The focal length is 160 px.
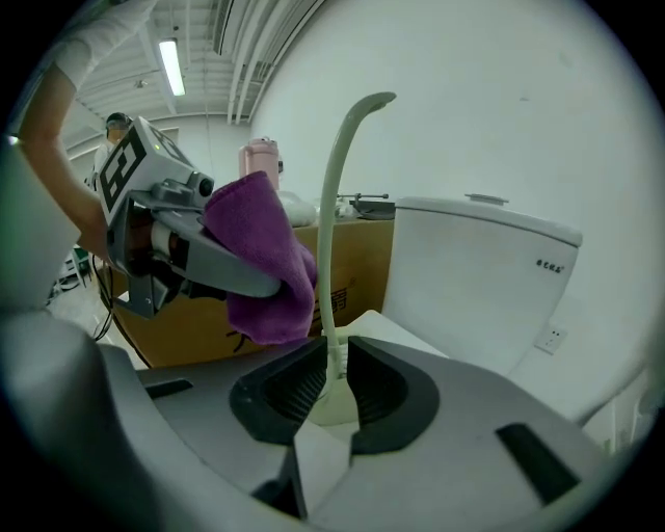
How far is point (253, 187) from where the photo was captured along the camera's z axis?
0.073m

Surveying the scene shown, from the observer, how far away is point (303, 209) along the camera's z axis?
13.64 inches

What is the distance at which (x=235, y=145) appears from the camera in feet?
8.782

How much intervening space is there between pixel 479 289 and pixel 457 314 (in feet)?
0.231

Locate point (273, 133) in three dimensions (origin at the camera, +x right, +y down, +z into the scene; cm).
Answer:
(-73.8, -155.6, 152.2)

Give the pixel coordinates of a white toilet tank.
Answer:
[488,271]

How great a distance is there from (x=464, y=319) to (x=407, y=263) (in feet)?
0.563

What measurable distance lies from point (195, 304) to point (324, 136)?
1.075m

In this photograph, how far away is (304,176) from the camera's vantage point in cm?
112.7

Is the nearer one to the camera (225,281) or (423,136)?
(225,281)

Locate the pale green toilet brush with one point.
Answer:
[330, 207]

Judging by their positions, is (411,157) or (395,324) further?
(411,157)

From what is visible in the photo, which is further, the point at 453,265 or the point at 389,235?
the point at 389,235

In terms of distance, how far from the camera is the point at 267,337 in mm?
109

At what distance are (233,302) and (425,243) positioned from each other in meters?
0.335

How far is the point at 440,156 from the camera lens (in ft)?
1.295

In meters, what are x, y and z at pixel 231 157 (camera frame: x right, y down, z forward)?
(-2.275, -2.294, 2.707)

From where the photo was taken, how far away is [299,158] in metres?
1.135

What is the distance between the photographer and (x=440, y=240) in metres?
0.268
